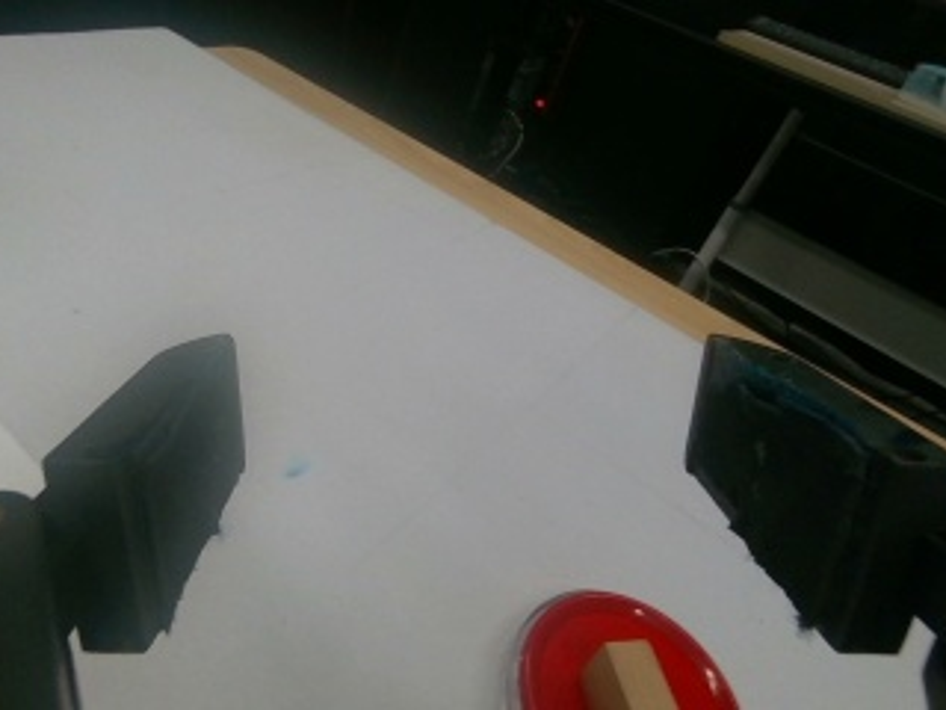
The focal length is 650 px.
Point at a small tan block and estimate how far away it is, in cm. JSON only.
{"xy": [622, 675], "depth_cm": 18.5}
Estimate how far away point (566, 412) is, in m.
0.329
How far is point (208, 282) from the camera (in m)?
0.335
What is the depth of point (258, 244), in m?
0.375
